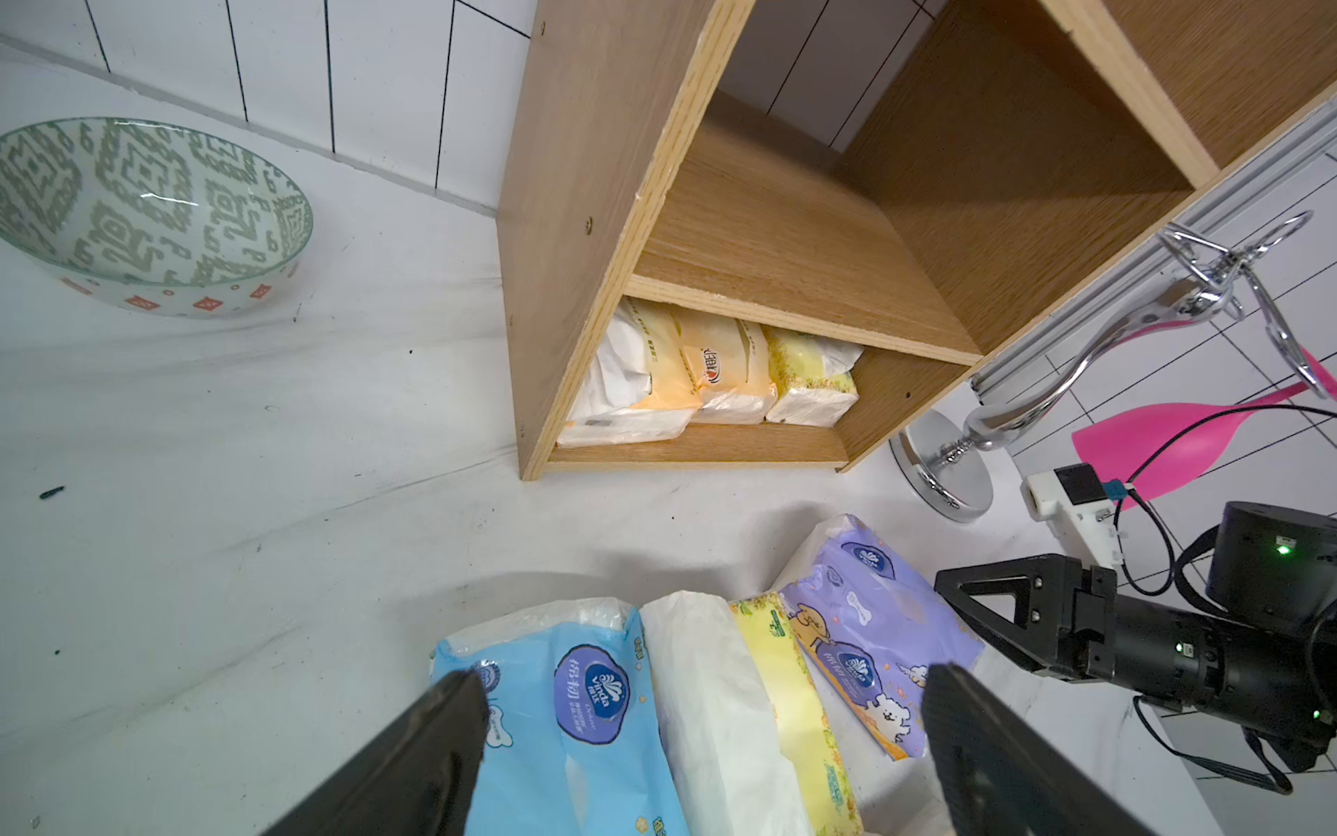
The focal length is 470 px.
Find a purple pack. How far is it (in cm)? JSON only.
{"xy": [874, 625], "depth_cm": 30.3}
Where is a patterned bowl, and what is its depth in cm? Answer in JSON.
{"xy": [150, 213], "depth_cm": 26.8}
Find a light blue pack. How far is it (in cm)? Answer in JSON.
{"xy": [573, 773], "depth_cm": 19.6}
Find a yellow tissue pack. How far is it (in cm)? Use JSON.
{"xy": [810, 750], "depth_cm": 24.5}
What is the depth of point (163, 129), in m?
0.260
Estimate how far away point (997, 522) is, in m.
0.570
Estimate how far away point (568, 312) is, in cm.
23.6
